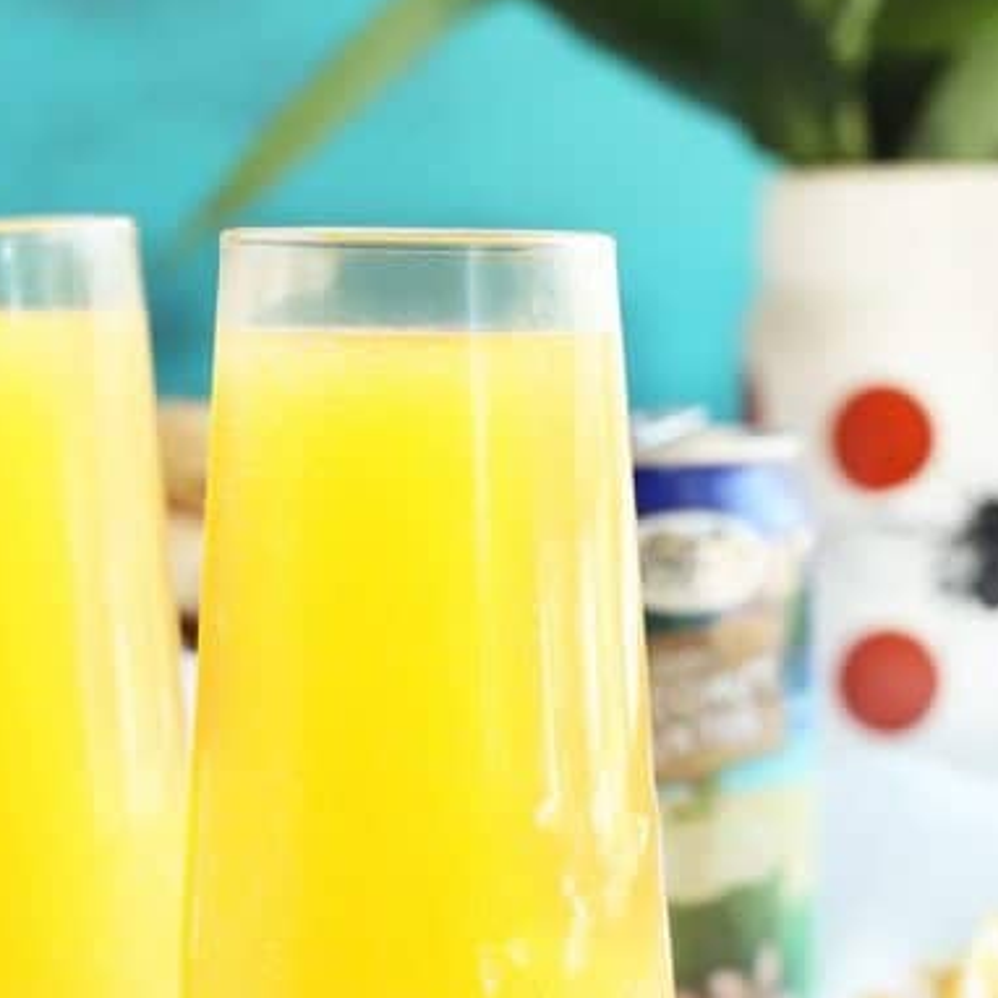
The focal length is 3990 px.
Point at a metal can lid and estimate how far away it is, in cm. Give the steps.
Position in the image: (706, 442)
Edges: (633, 437), (798, 450)
Size in the image = sqrt((798 - 633)^2 + (450 - 437)^2) = 166 px
True size: about 2.8 cm
Distance = focal length * true size / size in the image = 3990 * 2.8 / 166 = 67.3 cm
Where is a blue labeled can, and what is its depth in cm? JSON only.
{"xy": [730, 724], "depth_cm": 68.6}
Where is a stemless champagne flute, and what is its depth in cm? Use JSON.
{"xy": [419, 868], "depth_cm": 53.3}
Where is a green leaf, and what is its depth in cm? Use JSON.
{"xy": [393, 48], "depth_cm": 89.4}
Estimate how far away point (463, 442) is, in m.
0.533
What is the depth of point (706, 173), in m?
1.076
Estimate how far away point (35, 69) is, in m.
1.089
